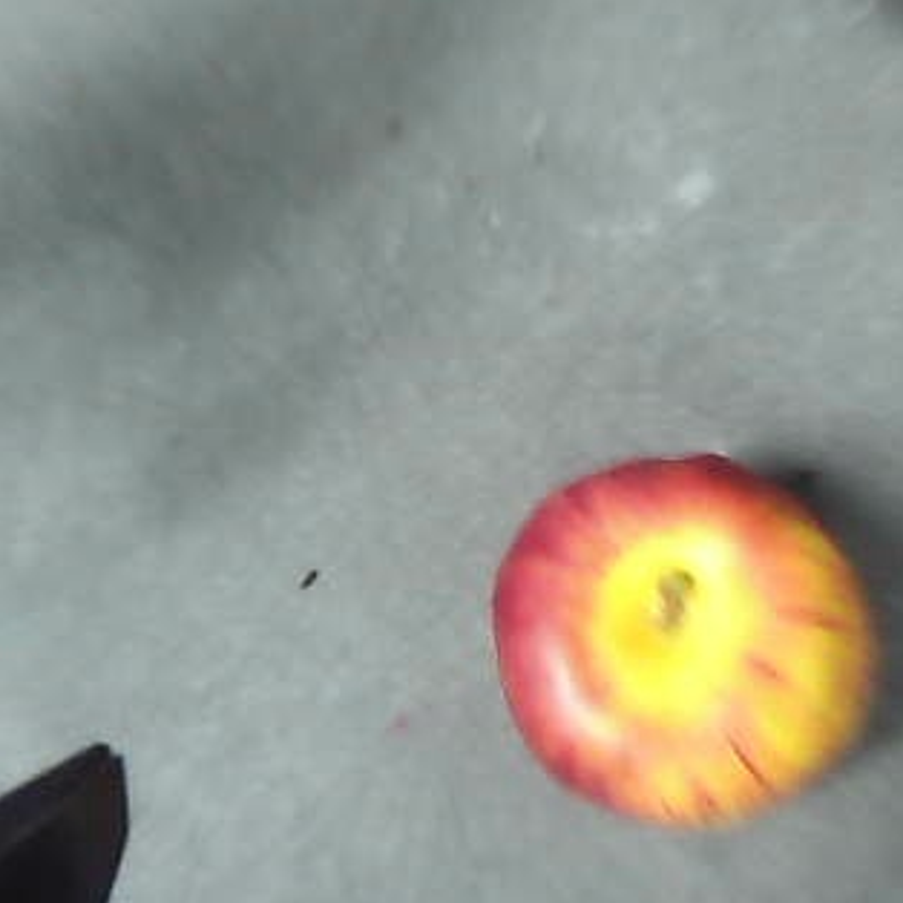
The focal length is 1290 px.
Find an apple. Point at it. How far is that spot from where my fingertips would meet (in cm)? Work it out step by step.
Where the fingertips would meet: at (579, 782), depth ≈ 12.3 cm
Apple: at (683, 636), depth ≈ 23.5 cm
Forward = object depth - fingertip depth = 23.5 - 12.3 = 11.2 cm
Right of the fingertips ≈ 2.0 cm
Down from the fingertips ≈ 0.1 cm
Distance = √(forward² + right² + down²) = √(11.2² + 2.0² + 0.1²) = 11.4 cm
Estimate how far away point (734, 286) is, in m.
0.318
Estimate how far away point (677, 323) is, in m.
0.318
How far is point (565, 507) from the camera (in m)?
0.250
